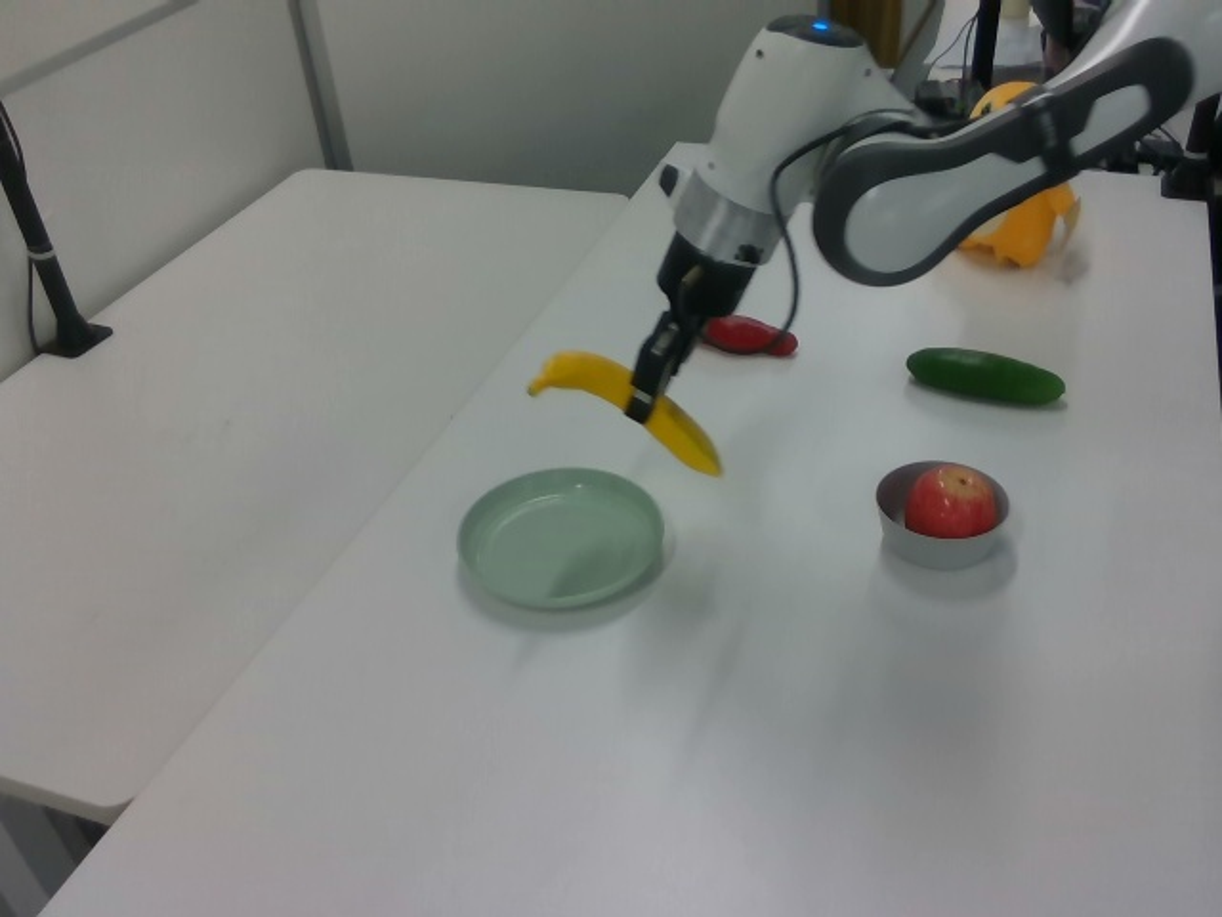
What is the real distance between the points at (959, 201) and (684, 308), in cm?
24.4
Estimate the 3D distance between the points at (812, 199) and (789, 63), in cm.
11.4
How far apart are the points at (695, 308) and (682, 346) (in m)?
0.047
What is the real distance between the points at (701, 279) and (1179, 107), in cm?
35.6
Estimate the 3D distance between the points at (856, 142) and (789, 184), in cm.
7.1
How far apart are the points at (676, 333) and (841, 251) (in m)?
0.182
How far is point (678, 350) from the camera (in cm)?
99.0
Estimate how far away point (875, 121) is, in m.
0.851
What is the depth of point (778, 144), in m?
0.856
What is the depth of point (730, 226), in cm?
89.8
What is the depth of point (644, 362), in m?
0.962
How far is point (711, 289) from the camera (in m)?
0.938
